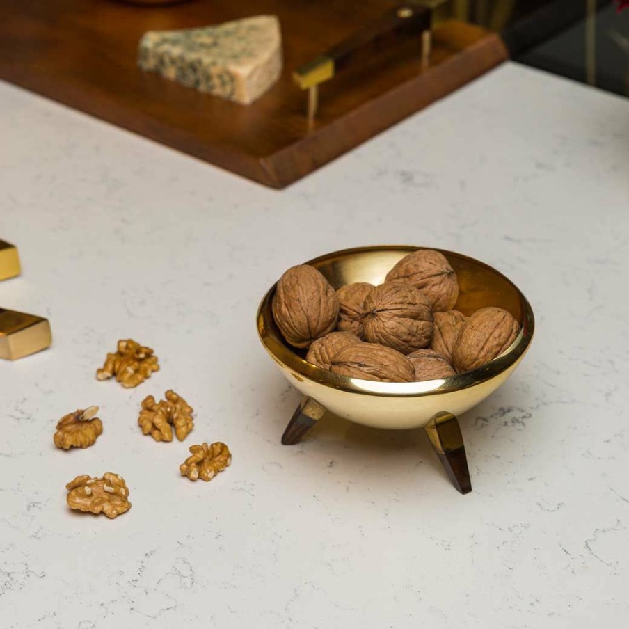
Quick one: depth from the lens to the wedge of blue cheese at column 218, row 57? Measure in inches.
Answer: Around 46.7 in.
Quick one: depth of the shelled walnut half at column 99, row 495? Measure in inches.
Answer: Around 32.2 in.
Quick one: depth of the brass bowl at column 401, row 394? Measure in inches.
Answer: Around 30.3 in.
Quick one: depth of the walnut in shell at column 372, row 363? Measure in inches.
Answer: Around 31.0 in.
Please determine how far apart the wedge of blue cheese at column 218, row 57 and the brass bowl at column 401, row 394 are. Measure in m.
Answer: Straight line: 0.481 m.
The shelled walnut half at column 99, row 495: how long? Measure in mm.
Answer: around 29 mm
